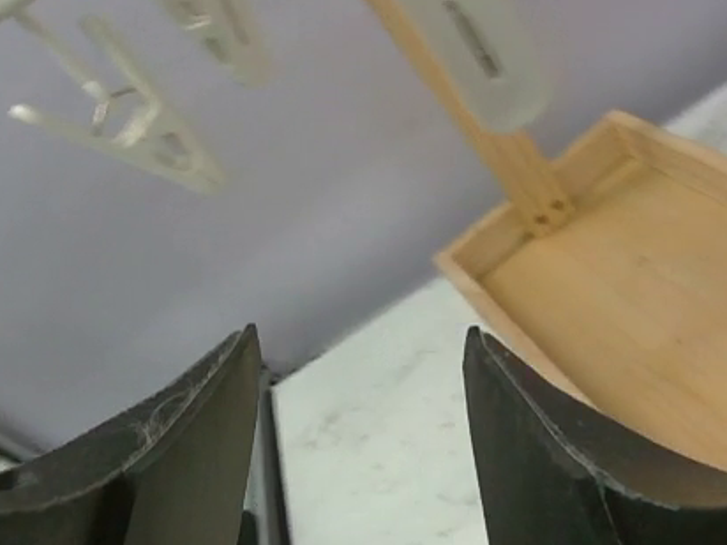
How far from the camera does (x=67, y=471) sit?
7.8cm

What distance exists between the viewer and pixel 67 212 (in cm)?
69.9

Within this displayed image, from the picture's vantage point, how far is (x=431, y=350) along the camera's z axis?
2.267 ft

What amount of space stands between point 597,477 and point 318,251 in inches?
27.95

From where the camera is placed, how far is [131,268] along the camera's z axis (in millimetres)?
752

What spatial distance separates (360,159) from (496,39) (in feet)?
1.982

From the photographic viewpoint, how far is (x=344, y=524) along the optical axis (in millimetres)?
615

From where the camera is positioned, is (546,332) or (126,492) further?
(546,332)

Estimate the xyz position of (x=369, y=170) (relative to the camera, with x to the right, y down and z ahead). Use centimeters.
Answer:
(0.6, -10.9, 73.1)

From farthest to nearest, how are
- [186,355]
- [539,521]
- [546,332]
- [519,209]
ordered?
[186,355]
[519,209]
[546,332]
[539,521]

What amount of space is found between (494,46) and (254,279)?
26.86 inches

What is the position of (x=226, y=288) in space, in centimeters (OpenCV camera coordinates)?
(-15.6, 1.8, 78.9)

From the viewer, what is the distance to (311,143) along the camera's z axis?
702 millimetres

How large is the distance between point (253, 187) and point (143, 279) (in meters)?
0.165

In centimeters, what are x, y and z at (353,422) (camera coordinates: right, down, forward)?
(-1.0, 14.8, 68.9)

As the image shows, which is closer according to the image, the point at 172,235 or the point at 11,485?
the point at 11,485

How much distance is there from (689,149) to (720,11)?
8.54 inches

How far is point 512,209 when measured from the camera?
0.681 m

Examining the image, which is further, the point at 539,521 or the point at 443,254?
the point at 443,254

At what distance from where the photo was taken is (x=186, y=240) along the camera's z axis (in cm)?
74.3

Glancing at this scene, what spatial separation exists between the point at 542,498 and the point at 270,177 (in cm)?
65.3

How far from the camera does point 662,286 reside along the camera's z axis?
570mm

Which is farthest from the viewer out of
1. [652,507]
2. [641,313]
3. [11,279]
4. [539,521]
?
[11,279]
